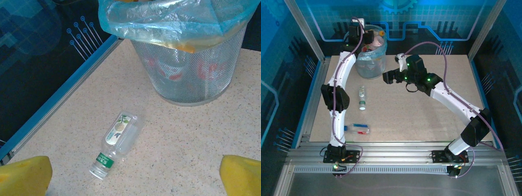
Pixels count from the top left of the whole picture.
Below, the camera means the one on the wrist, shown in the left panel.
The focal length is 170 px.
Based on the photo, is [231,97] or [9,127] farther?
[9,127]

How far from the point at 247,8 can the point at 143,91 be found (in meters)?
0.323

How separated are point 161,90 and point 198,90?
0.090 metres

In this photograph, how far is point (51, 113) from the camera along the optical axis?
2.021 feet

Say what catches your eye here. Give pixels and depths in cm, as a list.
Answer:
- green-labelled bottle [119,144]: 38.6 cm
- counter [189,147]: 37.8 cm

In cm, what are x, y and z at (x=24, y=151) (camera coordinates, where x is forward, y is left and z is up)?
(54.9, 33.8, -17.0)

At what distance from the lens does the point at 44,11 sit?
1.829 ft

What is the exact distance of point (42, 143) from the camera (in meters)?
0.542

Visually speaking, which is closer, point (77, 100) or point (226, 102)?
point (226, 102)

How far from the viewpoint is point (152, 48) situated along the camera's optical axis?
0.306m

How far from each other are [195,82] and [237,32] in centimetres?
11.2

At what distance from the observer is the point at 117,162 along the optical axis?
0.417 m

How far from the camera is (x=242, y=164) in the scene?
0.076m

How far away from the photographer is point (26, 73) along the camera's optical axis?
587 mm

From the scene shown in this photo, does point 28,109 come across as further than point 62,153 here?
Yes

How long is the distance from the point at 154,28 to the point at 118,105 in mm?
315

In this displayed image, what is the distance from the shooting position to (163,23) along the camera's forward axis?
0.754 feet

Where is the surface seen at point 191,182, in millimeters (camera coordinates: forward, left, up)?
(338, -122, -168)
